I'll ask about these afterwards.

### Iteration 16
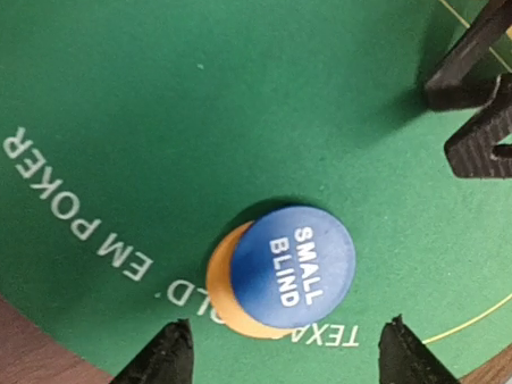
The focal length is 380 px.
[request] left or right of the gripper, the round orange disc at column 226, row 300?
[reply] Left.

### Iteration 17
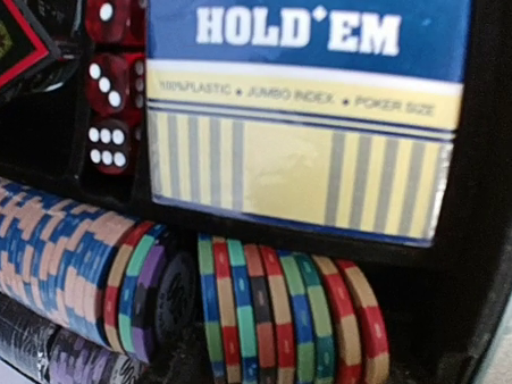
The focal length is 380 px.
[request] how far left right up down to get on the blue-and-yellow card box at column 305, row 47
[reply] Right by 3 mm; up by 74 mm.
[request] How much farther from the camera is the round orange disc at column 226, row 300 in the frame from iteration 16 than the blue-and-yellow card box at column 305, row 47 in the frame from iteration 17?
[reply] 65 mm.

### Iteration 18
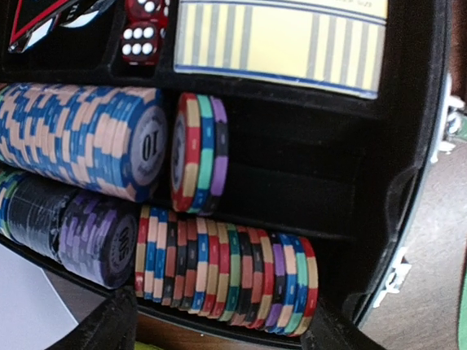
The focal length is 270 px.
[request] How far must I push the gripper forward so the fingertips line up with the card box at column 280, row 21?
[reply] 20 mm.
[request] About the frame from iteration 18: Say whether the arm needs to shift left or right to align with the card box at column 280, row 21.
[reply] Right.
